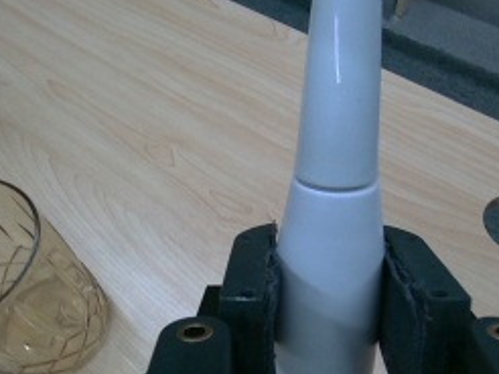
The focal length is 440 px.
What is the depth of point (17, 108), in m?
0.367
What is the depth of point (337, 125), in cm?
7.7
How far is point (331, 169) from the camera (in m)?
0.079
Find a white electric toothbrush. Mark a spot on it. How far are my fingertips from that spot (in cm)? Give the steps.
Where the fingertips would meet: pixel (322, 259), depth ≈ 11.2 cm
White electric toothbrush: pixel (331, 232), depth ≈ 8.2 cm
Ahead = object depth − fingertip depth = 8.2 − 11.2 = -3.0 cm
Right of the fingertips ≈ -0.1 cm
Down from the fingertips ≈ -0.7 cm
Straight-line distance = √(ahead² + right² + down²) = √((-3.0)² + (-0.1)² + (-0.7)²) = 3.1 cm
